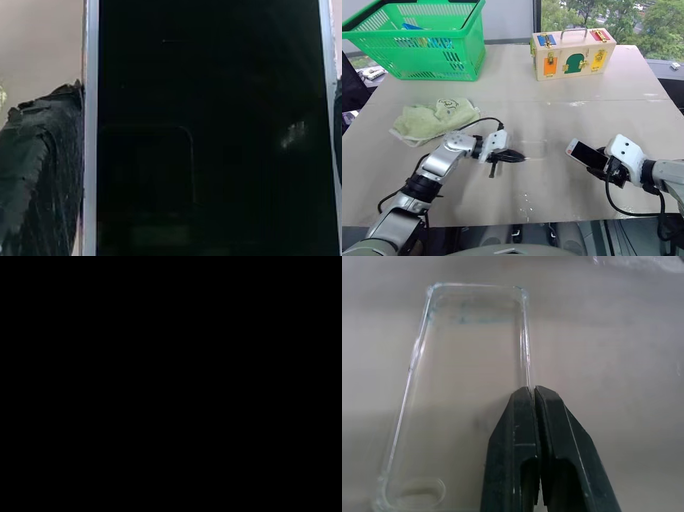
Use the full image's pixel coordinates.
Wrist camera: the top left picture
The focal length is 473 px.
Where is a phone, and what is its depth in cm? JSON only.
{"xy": [209, 56], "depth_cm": 9.9}
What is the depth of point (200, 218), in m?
0.091
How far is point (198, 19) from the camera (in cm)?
10.1
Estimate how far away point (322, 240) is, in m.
0.091
